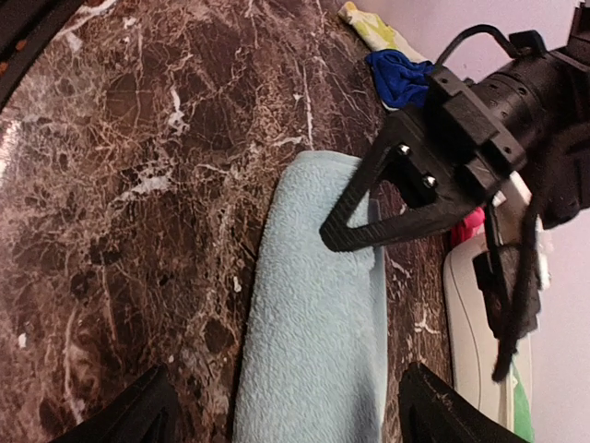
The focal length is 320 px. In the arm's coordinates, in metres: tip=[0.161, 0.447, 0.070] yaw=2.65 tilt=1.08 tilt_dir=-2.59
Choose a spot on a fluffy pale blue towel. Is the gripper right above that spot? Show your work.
Fluffy pale blue towel: pixel (314, 374)
Where the gripper would land: (203, 371)
Offset right in the image: about 0.034 m
Offset up in the image: about 0.000 m
Image right, in the arm's axes = (cos(yaw), sin(yaw)) = (cos(2.65), sin(2.65)) = (-0.882, 0.472)
Image up, in the arm's axes = (-sin(yaw), cos(yaw)) = (-0.472, -0.882)
Move = offset right * image right + offset up * image up = 0.034 * (-0.882, 0.472) + 0.000 * (-0.472, -0.882) = (-0.030, 0.016) m
Target = tip + move = (0.161, 0.447) + (-0.030, 0.016) = (0.131, 0.463) m
Distance to move = sqrt((-0.030)^2 + 0.016^2) = 0.034 m
Lined up (within 0.02 m)? 0.034 >= 0.02, so no
